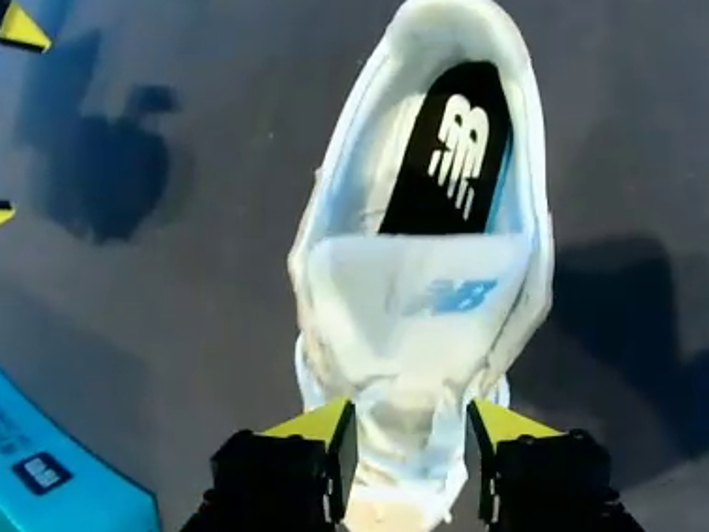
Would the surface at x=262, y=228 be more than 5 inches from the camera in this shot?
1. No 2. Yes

2

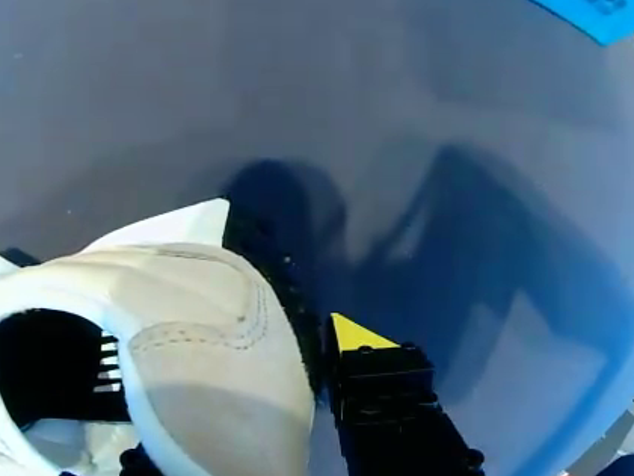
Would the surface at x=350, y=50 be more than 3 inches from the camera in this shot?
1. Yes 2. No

1

